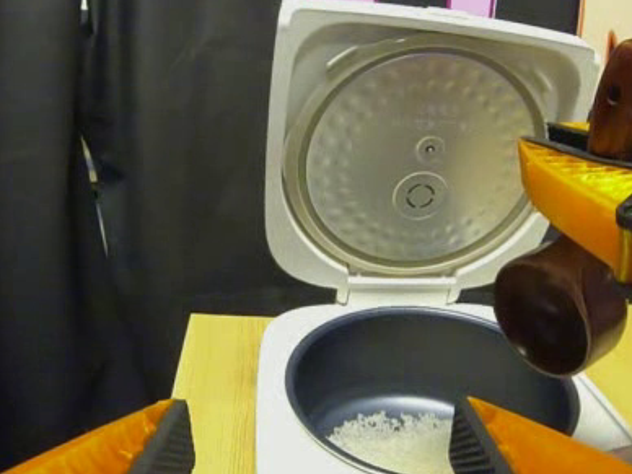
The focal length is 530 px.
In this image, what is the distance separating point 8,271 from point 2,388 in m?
0.179

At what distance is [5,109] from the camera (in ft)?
1.543

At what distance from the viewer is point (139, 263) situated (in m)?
0.678

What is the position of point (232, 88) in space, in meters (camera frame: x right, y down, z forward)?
(-0.107, -0.211, 0.627)

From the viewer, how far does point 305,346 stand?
33.2 cm

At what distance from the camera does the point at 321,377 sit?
1.201ft

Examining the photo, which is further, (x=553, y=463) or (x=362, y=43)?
(x=362, y=43)

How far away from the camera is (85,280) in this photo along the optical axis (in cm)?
64.1

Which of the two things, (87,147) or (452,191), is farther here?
(87,147)

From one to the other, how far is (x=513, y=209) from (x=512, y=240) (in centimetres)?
3.0

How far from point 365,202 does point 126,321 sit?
0.496m

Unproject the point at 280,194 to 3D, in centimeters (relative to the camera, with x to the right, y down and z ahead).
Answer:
(-2.3, -3.2, 34.5)

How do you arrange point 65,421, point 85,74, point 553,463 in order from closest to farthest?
point 553,463, point 85,74, point 65,421

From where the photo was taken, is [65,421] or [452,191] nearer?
[452,191]

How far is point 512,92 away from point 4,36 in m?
0.496

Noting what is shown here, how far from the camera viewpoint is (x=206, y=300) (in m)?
0.717

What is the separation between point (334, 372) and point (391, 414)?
0.253 feet

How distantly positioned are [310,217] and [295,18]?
6.08 inches

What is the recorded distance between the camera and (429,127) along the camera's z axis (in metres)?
0.332

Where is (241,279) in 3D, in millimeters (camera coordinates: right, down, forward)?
(-104, 69, 722)

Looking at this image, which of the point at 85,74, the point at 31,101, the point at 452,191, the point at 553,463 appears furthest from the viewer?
the point at 85,74

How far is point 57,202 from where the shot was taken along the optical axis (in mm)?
553

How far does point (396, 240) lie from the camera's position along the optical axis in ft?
1.264
